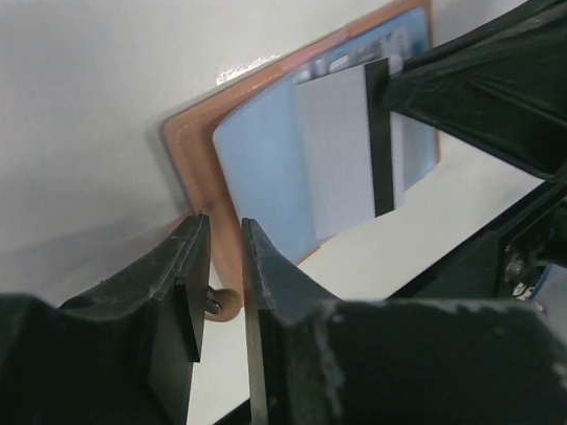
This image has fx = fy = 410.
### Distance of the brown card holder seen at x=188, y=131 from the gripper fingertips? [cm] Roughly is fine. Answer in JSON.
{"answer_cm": 4}

